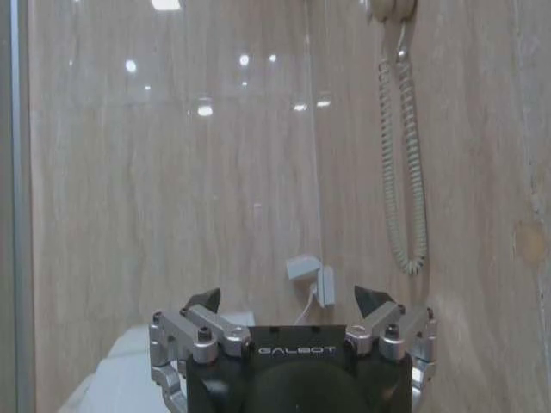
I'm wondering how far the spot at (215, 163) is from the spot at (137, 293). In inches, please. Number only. 16.3
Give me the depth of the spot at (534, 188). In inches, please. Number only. 8.8
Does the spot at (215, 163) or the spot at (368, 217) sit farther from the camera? spot at (215, 163)
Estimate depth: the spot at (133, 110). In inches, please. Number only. 38.2
